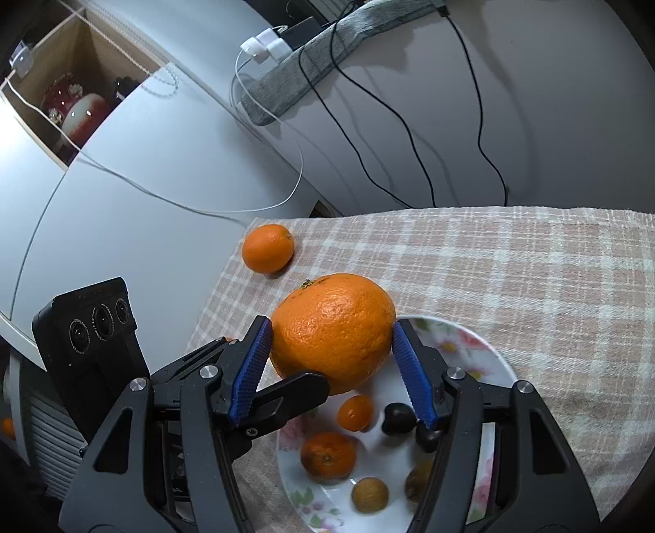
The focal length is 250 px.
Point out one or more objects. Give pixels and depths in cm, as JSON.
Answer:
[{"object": "plate", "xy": [479, 357], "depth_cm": 11.8}]

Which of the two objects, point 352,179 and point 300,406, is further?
point 352,179

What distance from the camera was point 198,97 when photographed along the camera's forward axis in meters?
0.396

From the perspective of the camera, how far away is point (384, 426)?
13.6 cm

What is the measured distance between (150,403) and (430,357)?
100 mm

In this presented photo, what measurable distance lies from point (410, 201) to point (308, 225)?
0.260 metres

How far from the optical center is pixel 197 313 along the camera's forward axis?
17.62 inches

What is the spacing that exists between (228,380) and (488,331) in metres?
0.163

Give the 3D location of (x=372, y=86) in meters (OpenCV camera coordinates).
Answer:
(0.062, -0.249, 0.300)

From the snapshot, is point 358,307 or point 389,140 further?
point 389,140

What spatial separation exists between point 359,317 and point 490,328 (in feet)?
0.356

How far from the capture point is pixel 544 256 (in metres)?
0.139

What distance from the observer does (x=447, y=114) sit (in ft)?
0.939

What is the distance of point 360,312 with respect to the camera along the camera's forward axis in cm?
11.1

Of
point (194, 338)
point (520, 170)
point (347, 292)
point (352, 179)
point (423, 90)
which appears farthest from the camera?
point (352, 179)

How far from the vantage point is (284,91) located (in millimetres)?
359

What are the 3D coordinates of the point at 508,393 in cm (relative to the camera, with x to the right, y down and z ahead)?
(6.4, 4.8, 6.4)

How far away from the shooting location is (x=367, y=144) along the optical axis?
0.416 metres
